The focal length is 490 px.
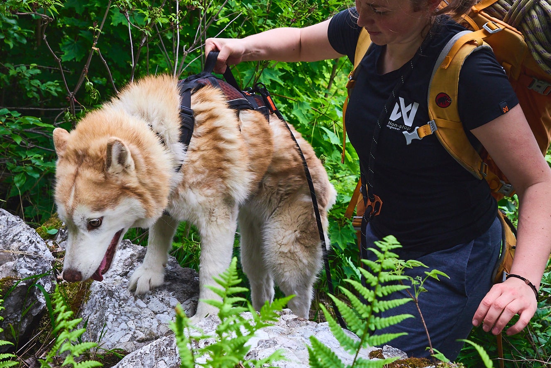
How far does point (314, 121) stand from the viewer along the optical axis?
4591 millimetres

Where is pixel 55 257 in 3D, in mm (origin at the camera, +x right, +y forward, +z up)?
(-1614, 3704, -538)

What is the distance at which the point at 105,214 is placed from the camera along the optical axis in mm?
2903

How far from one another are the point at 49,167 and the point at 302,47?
6.97ft

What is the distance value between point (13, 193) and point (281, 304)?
3.82m

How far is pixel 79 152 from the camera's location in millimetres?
2936

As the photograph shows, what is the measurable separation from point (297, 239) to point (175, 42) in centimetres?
199

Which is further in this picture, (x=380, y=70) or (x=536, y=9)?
(x=380, y=70)

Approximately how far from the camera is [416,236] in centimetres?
282

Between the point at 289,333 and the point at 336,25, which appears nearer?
the point at 289,333

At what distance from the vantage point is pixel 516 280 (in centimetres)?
215

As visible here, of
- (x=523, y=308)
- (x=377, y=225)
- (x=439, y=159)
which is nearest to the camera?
(x=523, y=308)

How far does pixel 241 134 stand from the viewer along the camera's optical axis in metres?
3.32

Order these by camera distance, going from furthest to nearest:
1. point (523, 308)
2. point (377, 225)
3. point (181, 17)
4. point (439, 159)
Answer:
point (181, 17) > point (377, 225) > point (439, 159) > point (523, 308)

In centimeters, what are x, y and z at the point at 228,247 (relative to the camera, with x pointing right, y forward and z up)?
(-30, 322, -41)

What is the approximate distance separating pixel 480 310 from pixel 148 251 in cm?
215

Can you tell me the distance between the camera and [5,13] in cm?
344

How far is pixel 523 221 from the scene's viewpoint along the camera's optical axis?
2.31m

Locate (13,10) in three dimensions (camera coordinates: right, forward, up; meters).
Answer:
(-1.84, 3.49, 1.22)

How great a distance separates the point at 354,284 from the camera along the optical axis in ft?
3.75

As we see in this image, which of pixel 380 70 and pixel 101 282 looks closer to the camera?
pixel 380 70

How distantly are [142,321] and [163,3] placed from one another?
2.25 meters

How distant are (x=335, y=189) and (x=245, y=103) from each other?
4.40 feet
